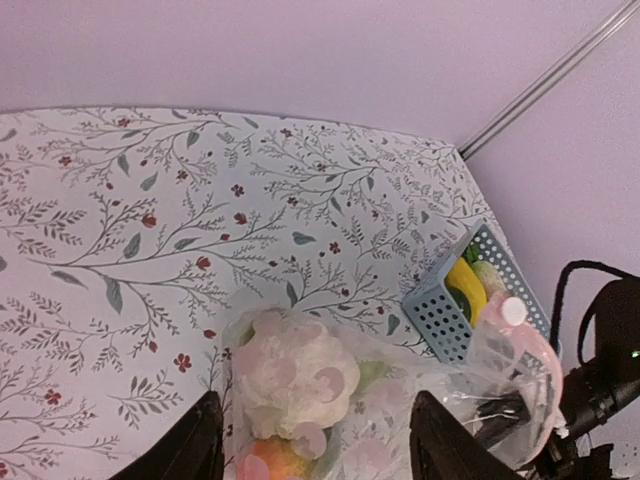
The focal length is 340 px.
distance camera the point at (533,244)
About 709 millimetres
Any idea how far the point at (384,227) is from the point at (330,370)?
About 305 millimetres
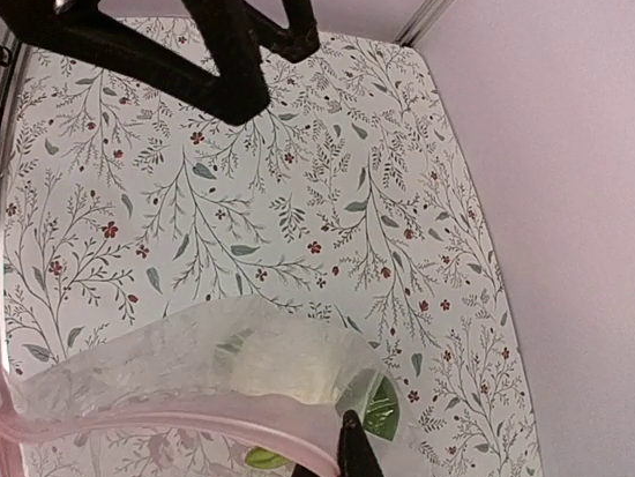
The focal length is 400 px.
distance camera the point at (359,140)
About 583 millimetres
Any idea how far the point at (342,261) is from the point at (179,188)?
About 223 millimetres
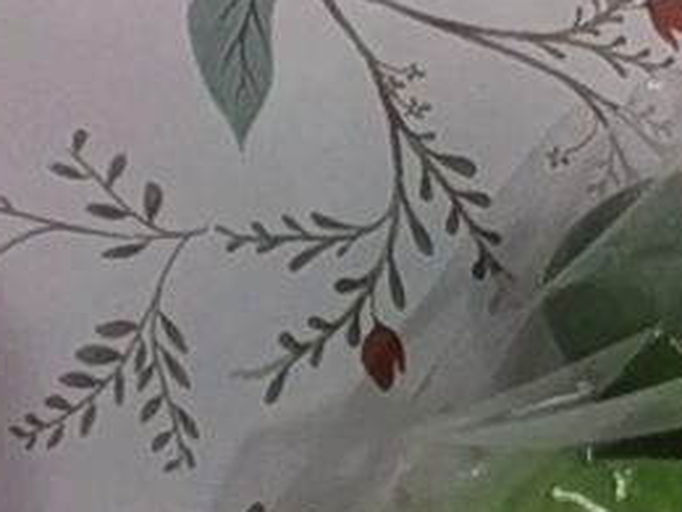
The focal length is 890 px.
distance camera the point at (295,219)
About 148 millimetres
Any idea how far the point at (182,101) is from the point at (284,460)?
About 60 millimetres
